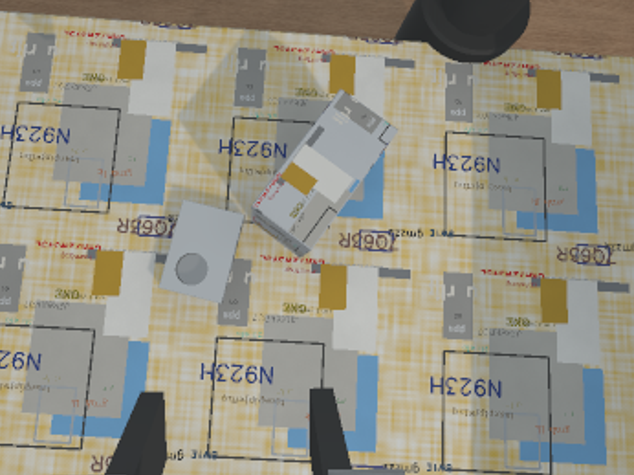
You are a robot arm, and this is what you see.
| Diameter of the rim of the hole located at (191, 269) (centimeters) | 2.4 cm |
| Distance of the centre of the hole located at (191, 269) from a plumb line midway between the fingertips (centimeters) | 6.8 cm |
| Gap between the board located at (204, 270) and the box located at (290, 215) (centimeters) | 0.7 cm |
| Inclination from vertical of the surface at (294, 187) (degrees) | 90° |
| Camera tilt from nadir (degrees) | 8° |
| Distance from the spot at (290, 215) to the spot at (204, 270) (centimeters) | 11.0 cm |
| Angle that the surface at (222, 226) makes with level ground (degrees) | 0° |
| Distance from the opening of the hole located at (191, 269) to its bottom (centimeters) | 1.1 cm |
